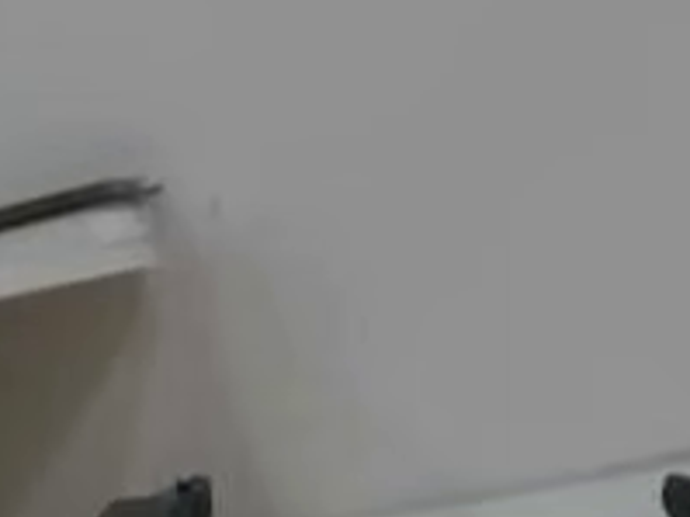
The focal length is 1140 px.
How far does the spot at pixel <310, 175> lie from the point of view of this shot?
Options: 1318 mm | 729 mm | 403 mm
729 mm
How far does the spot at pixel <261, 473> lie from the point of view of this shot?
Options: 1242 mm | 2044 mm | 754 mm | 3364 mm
754 mm
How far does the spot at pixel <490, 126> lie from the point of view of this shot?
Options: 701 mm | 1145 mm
701 mm
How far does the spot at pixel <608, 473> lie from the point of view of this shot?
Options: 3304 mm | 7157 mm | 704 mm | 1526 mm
704 mm
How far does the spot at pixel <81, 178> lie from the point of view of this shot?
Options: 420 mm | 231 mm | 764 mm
764 mm
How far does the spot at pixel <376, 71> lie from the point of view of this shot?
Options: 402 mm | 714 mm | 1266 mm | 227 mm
714 mm
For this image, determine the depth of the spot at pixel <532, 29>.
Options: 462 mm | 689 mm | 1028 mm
689 mm
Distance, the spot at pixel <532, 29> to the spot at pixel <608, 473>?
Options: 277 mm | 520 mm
277 mm
